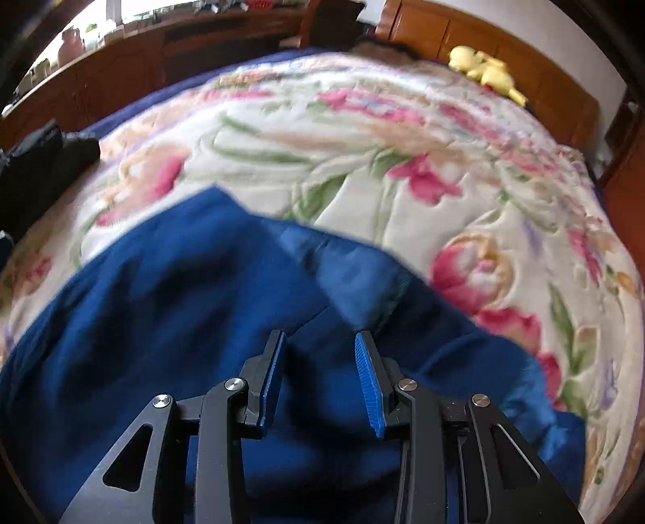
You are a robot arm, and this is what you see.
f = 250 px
Operator: Is the spot at (204, 416) nearer the camera than the spot at (385, 341) is?
(A) Yes
(B) No
Robot: (A)
Operator: Is the spot at (352, 307) nearer the camera than the spot at (206, 140) is?
(A) No
(B) Yes
Robot: (B)
Operator: Is the spot at (323, 242) nearer the camera than the spot at (375, 372) is?
(A) No
(B) Yes
Robot: (A)
Operator: How far from the spot at (323, 242) is the spot at (204, 416)?
(A) 7 centimetres
(B) 13 centimetres
Robot: (B)
Operator: Range to the spot at (421, 461)?
(A) 4 centimetres
(B) 2 centimetres
(C) 3 centimetres
Robot: (A)
Operator: distance the spot at (375, 372) and the spot at (206, 140)
(A) 65 centimetres
(B) 33 centimetres
Robot: (B)
